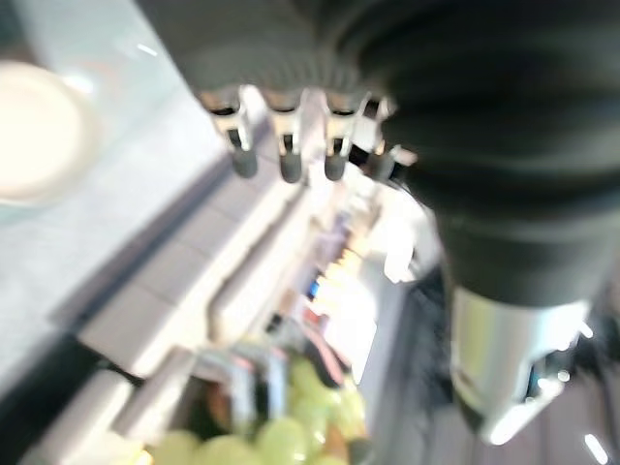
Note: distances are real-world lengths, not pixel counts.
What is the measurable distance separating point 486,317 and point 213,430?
0.121m

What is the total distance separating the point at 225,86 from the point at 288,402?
0.132 meters

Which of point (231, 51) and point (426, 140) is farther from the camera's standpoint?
point (231, 51)

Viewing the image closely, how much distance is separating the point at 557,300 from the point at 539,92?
0.074m

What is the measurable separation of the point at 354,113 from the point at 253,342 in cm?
12.9

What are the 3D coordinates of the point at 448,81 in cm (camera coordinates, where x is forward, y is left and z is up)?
(4.5, -1.9, 2.5)

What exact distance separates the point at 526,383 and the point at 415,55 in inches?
6.30

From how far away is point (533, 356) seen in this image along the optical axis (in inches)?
4.82

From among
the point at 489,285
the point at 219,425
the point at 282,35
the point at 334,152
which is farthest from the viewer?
the point at 334,152

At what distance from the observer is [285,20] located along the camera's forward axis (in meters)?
0.069

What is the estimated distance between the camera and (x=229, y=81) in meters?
0.098

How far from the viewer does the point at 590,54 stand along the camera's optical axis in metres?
0.036

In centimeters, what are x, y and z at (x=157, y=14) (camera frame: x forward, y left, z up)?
(7.7, 4.0, 6.0)

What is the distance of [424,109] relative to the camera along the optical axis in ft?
0.166

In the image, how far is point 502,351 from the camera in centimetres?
12.6

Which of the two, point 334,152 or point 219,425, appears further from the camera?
point 334,152

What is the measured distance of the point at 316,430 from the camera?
0.462 ft

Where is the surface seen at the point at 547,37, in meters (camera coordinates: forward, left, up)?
(0.036, -0.027, 0.025)

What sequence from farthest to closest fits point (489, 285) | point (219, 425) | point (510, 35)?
1. point (219, 425)
2. point (489, 285)
3. point (510, 35)

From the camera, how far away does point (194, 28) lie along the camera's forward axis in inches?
3.11

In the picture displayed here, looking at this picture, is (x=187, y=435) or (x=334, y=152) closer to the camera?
(x=187, y=435)

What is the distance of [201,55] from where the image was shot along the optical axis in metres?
0.087

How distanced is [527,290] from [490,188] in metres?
0.057
